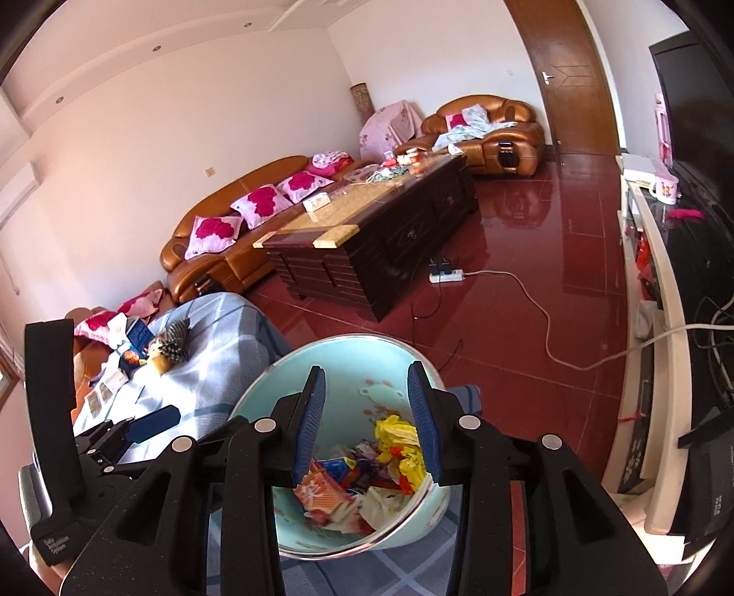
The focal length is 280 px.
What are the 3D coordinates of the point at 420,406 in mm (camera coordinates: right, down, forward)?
(21, 38, 97)

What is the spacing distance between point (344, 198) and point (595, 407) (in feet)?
5.03

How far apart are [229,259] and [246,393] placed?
190.7 centimetres

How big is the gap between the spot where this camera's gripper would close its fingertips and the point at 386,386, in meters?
0.20

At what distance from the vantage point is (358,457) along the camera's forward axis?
33.5 cm

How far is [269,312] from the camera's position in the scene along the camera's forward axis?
175.2 centimetres

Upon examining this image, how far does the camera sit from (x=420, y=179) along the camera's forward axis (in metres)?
1.36

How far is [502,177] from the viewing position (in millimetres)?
2245

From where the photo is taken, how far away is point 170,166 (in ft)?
7.10

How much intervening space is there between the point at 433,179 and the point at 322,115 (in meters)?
2.78

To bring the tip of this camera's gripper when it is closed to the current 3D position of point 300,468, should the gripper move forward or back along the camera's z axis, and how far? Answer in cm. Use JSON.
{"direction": "back", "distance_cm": 5.9}

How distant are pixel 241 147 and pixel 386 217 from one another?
8.100 feet

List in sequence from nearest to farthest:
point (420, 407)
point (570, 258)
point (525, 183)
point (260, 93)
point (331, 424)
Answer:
point (420, 407) → point (331, 424) → point (570, 258) → point (525, 183) → point (260, 93)

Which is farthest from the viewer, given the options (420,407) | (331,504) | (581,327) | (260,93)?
(260,93)

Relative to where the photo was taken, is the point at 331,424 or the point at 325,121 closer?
the point at 331,424

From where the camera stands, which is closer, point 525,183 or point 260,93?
point 525,183

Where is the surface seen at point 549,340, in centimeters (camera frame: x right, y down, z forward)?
(64.6, 13.8, 82.5)

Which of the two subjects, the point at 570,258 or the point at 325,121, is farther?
the point at 325,121

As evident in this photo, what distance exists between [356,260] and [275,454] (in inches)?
42.50

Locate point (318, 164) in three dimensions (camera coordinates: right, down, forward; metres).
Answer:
(-0.466, -1.433, 2.708)

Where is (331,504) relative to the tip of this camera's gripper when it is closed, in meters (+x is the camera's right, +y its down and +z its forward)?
(-0.031, 0.161, 0.094)

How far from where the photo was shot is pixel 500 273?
1.21 metres

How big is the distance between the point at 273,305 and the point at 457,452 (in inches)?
72.33

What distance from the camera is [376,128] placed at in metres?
3.15

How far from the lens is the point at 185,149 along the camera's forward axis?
2.23 metres

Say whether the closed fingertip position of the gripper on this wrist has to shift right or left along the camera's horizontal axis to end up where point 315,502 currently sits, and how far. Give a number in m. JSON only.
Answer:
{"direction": "left", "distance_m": 0.049}

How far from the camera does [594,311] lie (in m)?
0.81
